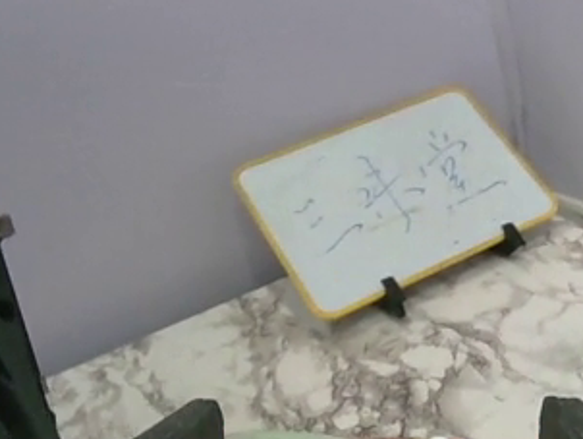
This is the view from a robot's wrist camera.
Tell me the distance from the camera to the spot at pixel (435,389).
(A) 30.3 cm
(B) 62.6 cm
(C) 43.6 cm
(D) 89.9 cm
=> B
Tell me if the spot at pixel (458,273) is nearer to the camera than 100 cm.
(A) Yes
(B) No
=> A
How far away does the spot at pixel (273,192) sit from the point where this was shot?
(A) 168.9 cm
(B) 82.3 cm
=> B
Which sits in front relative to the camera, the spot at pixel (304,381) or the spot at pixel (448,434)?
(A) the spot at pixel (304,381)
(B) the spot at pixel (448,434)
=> B
